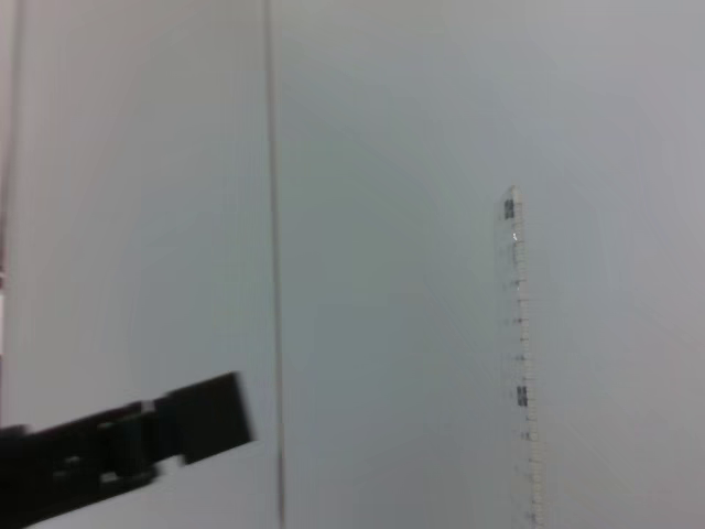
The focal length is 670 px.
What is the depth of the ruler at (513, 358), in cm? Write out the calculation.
Real size ≈ 1.9 cm
Edge pixels: (501, 359), (532, 357)
Size in the image = √((532 - 501)² + (359 - 357)²) = 31 px
Distance from the camera = focal length × real size / size in the image = 670 × 1.9 / 31 = 41.1 cm
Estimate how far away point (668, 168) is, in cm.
38.7
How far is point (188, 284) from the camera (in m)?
0.60
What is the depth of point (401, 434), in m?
0.46
